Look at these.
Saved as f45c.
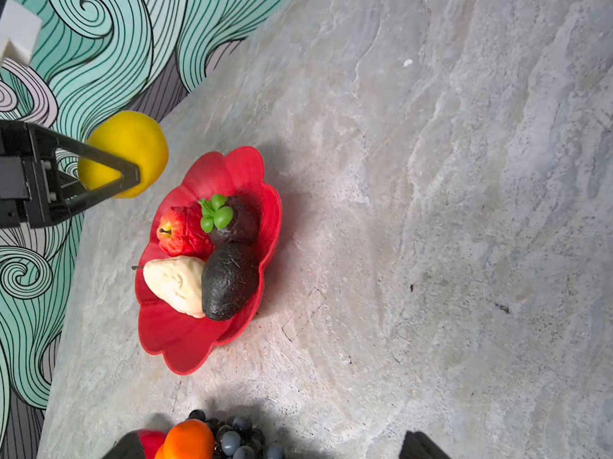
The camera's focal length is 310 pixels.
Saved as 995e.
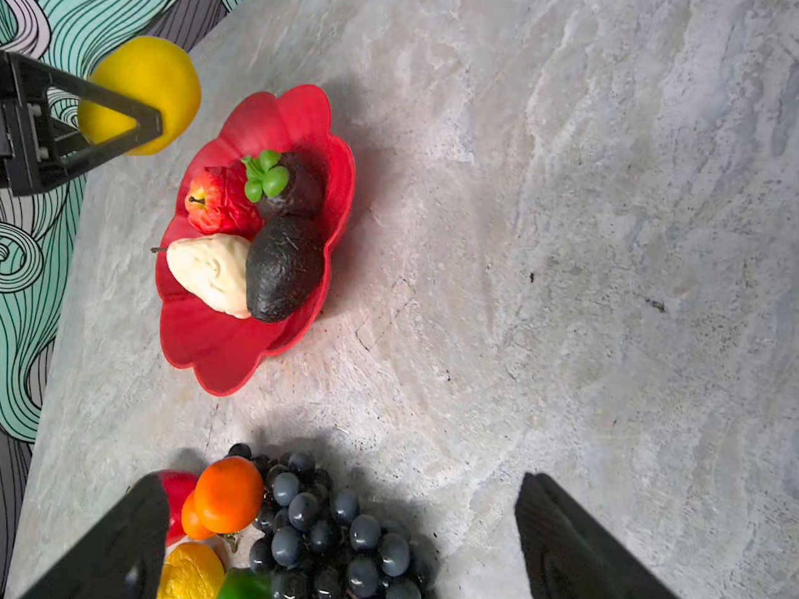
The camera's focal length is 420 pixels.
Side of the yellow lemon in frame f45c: left.
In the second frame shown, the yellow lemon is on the left.
